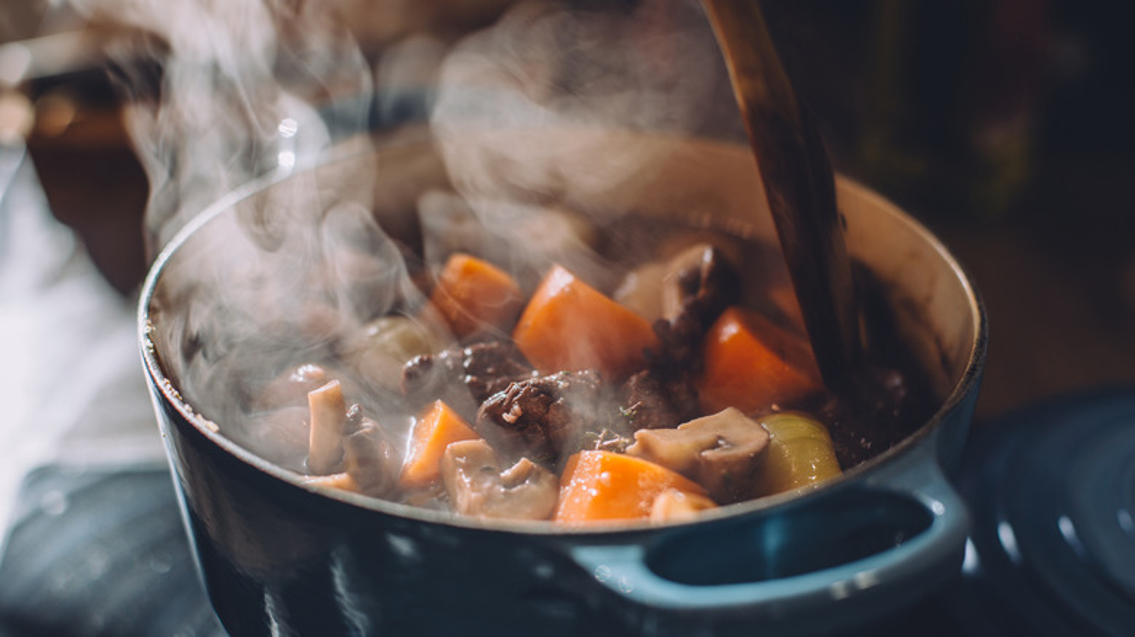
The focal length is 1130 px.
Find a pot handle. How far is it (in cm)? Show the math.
Pixel: (780, 546)
Opposite edges: (603, 583), (966, 522)
Apparent span = √((966 - 603)² + (583 - 522)²) = 368 px
Real span ≈ 8.5 cm
Depth = focal length × real span / apparent span = 1130 × 8.5 / 368 = 26.1 cm
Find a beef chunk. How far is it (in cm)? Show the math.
Pixel: (542, 413)
Opposite edges: (478, 432), (601, 396)
Apparent span = √((601 - 478)² + (432 - 396)²) = 128 px
Real span ≈ 4.2 cm
Depth = focal length × real span / apparent span = 1130 × 4.2 / 128 = 37.1 cm
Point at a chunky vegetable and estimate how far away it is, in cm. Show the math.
Pixel: (614, 487)
Opposite edges: (560, 492), (703, 489)
Apparent span = √((703 - 560)² + (492 - 489)²) = 143 px
Real span ≈ 4.1 cm
Depth = focal length × real span / apparent span = 1130 × 4.1 / 143 = 32.4 cm
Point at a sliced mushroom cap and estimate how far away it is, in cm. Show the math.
Pixel: (710, 453)
Opposite edges: (635, 441), (763, 460)
Apparent span = √((763 - 635)² + (460 - 441)²) = 129 px
Real span ≈ 3.9 cm
Depth = focal length × real span / apparent span = 1130 × 3.9 / 129 = 34.2 cm
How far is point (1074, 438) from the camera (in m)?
0.420
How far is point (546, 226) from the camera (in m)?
0.487
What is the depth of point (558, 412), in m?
0.369
